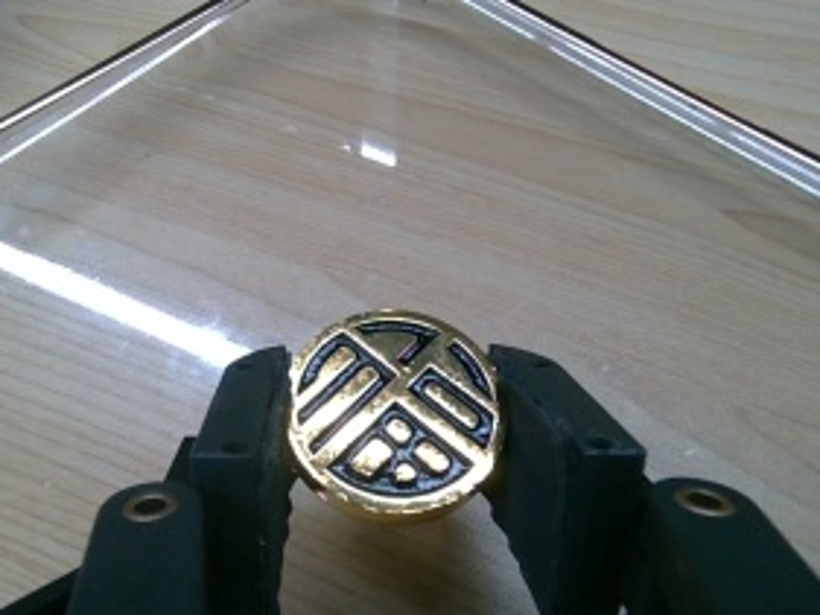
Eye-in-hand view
In the real world, how wide is the round gold knob at 395,400? 3 cm
